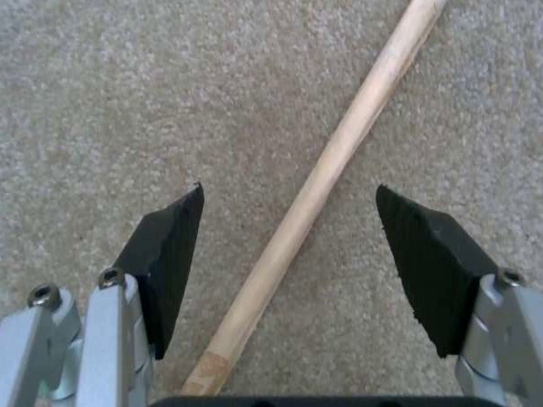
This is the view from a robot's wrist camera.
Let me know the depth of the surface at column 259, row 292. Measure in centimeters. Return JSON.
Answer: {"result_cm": 15}
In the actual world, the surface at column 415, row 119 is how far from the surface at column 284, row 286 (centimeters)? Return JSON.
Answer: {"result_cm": 10}
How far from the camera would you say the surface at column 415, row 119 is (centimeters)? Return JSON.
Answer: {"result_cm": 16}
